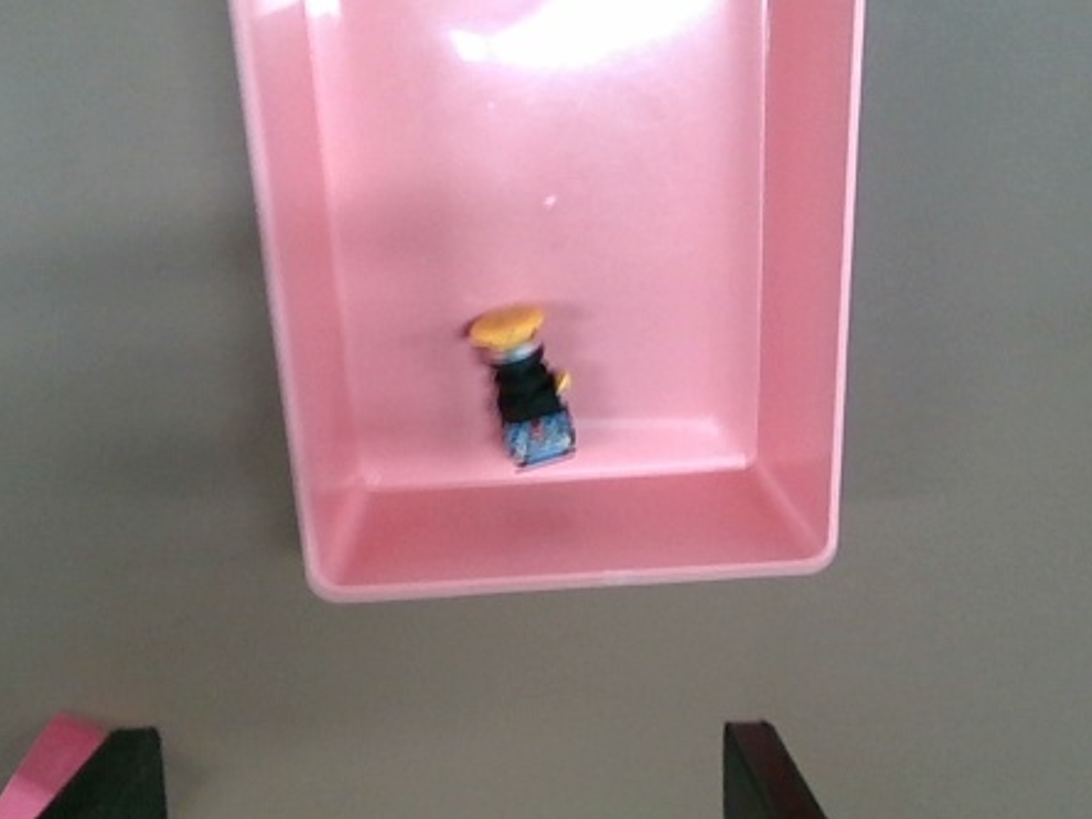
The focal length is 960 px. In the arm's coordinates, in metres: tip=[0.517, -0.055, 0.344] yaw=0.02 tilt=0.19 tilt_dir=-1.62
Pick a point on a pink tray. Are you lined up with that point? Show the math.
Pink tray: pixel (542, 205)
Spot straight below the gripper: (488, 308)
Gap right in the image: about 0.028 m
Gap up in the image: about 0.052 m
Image right, in the arm's axes = (cos(yaw), sin(yaw)) = (cos(0.02), sin(0.02)) = (1.000, 0.020)
Image up, in the arm's axes = (-sin(yaw), cos(yaw)) = (-0.020, 1.000)
Move = gap right * image right + gap up * image up = 0.028 * (1.000, 0.020) + 0.052 * (-0.020, 1.000) = (0.027, 0.053) m
Target = tip + move = (0.517, -0.055) + (0.027, 0.053) = (0.544, -0.002) m
Distance to move = sqrt(0.027^2 + 0.053^2) = 0.059 m
Lined up (within 0.02 m)? 0.059 >= 0.02, so no
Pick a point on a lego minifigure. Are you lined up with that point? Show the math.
Lego minifigure: pixel (522, 389)
Spot straight below the gripper: (488, 308)
Gap right in the image: about 0.017 m
Gap up in the image: about -0.037 m
Image right, in the arm's axes = (cos(yaw), sin(yaw)) = (cos(0.02), sin(0.02)) = (1.000, 0.020)
Image up, in the arm's axes = (-sin(yaw), cos(yaw)) = (-0.020, 1.000)
Move = gap right * image right + gap up * image up = 0.017 * (1.000, 0.020) + (-0.037) * (-0.020, 1.000) = (0.018, -0.037) m
Target = tip + move = (0.517, -0.055) + (0.018, -0.037) = (0.535, -0.092) m
Distance to move = sqrt(0.018^2 + (-0.037)^2) = 0.041 m
Lined up (within 0.02 m)? 0.041 >= 0.02, so no
